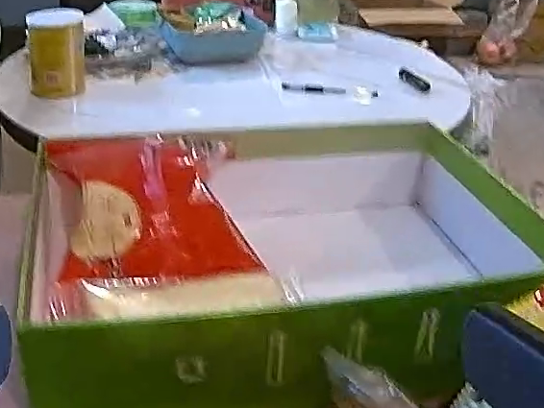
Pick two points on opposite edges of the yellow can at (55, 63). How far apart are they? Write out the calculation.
True span ≈ 13.1 cm
Opposite edges: (55, 9), (55, 97)
Span in the image = 97 − 9 = 88 px
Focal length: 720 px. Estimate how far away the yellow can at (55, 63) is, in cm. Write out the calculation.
Distance = focal length × true span ÷ span in the image = 720 × 13.1 ÷ 88 = 107.2 cm
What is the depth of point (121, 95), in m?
1.057
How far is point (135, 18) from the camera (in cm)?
132.1
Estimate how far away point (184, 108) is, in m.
1.005
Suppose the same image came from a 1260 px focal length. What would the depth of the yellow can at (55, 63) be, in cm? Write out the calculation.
Distance = focal length × true span ÷ span in the image = 1260 × 13.1 ÷ 88 = 187.6 cm
